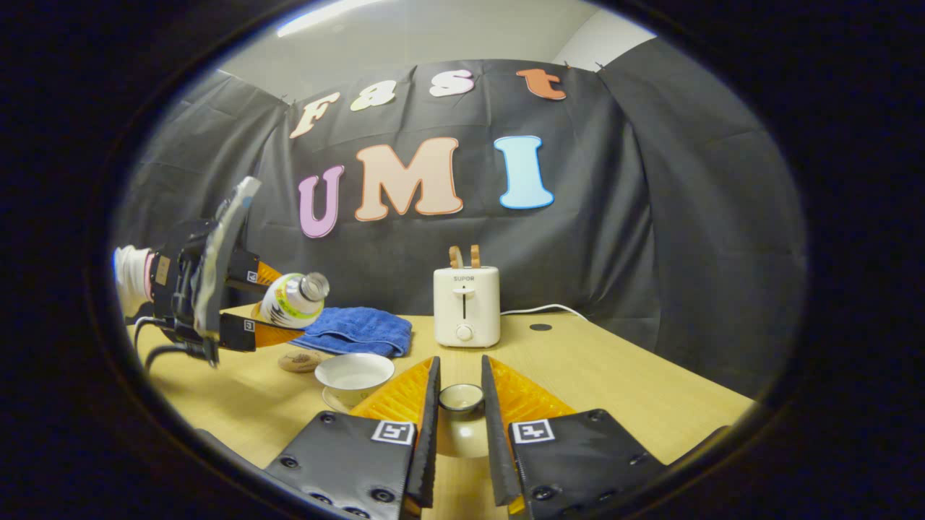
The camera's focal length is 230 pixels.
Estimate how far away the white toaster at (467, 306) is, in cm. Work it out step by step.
Real size: about 13.6 cm
Opposite edges: (433, 308), (499, 306)
Size in pixels = sqrt((499 - 433)^2 + (308 - 306)^2) = 66 px
Depth = focal length * real size / size in pixels = 230 * 13.6 / 66 = 47.4 cm
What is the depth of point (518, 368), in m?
0.35
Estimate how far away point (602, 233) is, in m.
0.71
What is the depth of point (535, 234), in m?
0.74
